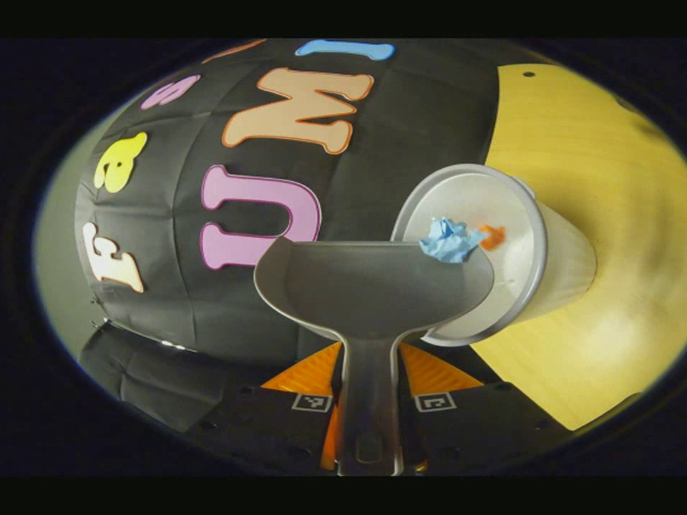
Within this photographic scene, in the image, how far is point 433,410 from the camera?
0.06 meters

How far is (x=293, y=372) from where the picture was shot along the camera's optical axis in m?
0.09

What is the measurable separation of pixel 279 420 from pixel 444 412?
0.05m

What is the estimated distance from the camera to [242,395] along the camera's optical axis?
0.211 feet

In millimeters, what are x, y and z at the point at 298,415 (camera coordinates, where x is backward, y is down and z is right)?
(-56, 57, -17)

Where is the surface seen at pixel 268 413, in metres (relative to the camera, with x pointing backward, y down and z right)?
(-0.056, 0.057, -0.027)

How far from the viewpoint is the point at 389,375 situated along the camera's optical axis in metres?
0.09

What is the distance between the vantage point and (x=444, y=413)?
0.05m

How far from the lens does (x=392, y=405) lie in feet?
0.23

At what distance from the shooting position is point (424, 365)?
0.10 m

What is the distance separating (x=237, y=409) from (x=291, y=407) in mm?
20

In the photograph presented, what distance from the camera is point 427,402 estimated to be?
6.0cm
